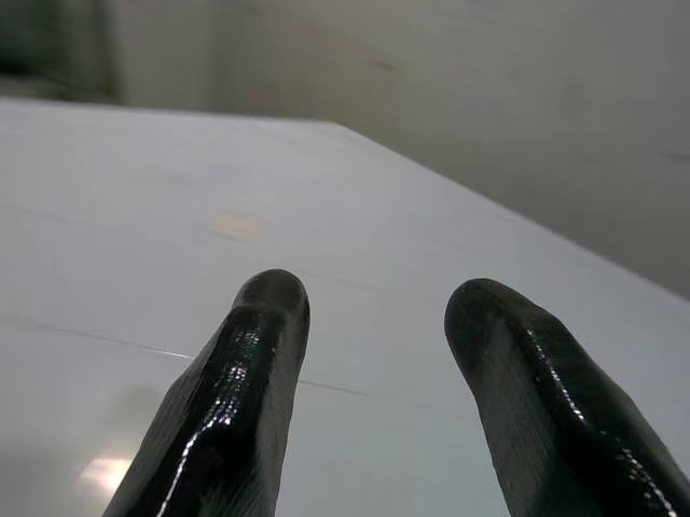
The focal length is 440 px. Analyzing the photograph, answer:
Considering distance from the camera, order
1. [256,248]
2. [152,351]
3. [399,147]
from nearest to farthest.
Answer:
[152,351]
[256,248]
[399,147]

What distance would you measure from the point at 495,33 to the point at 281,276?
2.927 feet

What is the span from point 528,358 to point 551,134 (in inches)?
34.10

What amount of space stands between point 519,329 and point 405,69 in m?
0.996

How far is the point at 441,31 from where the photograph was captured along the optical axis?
88.1 centimetres

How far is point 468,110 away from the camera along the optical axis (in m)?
0.870

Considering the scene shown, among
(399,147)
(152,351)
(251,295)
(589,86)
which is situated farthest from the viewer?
(399,147)

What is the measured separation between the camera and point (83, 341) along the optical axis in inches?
9.22

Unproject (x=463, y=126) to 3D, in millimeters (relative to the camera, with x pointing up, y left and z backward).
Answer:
(270, -234, -883)

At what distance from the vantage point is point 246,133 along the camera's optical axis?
823 mm

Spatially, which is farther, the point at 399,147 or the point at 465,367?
the point at 399,147

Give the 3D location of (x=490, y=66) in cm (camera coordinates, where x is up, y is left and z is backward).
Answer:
(37.2, -27.3, -83.2)

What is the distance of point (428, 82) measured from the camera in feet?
3.024

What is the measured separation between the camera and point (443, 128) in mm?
913

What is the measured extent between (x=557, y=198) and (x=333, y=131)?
0.447m

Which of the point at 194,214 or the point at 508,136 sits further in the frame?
the point at 508,136

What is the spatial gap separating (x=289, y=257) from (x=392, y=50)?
0.805m

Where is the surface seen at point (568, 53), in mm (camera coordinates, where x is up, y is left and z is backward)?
(380, -407, -795)

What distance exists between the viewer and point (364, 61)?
42.05 inches

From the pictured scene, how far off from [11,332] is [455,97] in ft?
2.788

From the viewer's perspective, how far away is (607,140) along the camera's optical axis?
807mm

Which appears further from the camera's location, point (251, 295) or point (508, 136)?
point (508, 136)

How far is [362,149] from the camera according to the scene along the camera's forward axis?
2.583 feet
